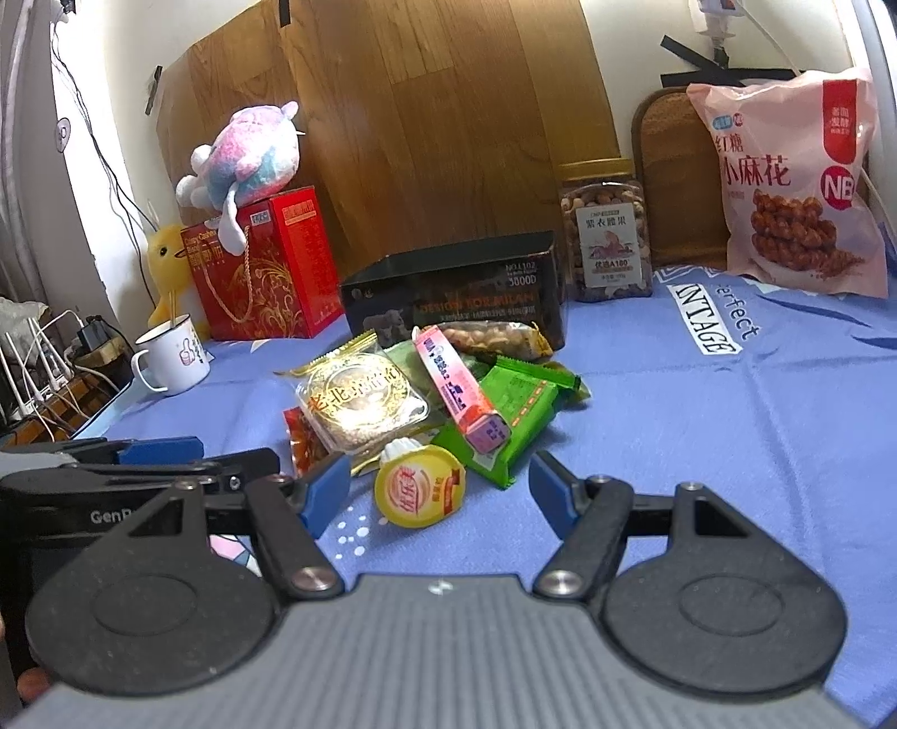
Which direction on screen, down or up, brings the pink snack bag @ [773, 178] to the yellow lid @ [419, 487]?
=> down
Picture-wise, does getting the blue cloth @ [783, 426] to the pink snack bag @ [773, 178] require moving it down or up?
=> up
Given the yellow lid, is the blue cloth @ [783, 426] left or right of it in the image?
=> right
